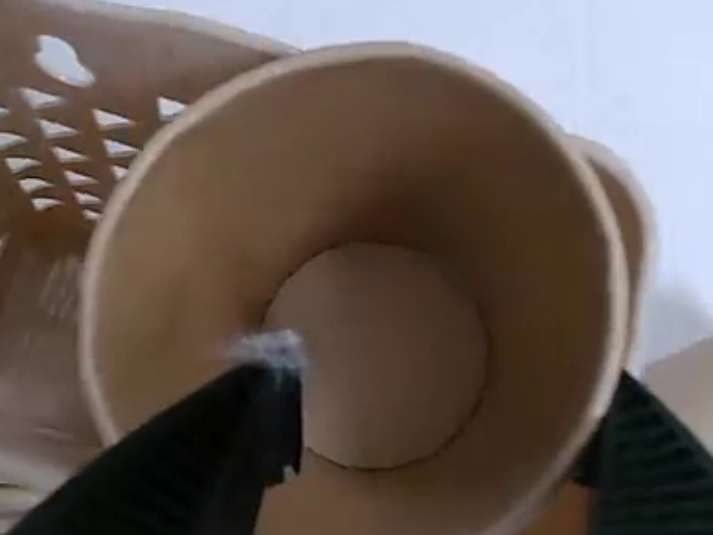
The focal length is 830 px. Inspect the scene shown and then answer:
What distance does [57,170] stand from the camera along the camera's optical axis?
224 mm

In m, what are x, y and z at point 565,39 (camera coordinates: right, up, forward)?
(0.075, 0.082, 0.298)

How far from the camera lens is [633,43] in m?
0.30

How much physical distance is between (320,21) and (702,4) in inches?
5.41

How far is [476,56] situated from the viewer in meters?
0.30

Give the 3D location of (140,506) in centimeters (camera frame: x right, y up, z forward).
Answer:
(-2.5, -2.8, 9.7)

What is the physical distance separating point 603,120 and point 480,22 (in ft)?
0.18

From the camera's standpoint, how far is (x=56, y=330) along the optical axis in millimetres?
281

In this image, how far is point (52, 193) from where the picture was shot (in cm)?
24.0

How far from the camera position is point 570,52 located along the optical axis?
0.975ft

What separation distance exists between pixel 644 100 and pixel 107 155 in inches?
7.40

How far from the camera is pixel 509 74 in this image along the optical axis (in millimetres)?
297

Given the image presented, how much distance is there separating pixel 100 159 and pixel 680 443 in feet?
0.51

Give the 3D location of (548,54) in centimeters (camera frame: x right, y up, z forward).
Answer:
(6.9, 7.7, 29.7)

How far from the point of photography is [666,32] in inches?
11.67

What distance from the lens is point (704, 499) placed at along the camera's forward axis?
0.323ft
